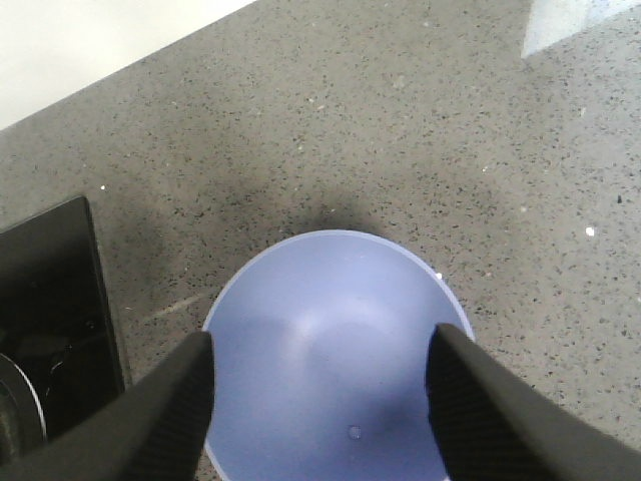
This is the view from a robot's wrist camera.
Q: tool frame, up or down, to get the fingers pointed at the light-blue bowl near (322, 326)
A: Down.
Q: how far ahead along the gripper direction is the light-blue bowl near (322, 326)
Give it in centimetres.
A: 18.0 centimetres.
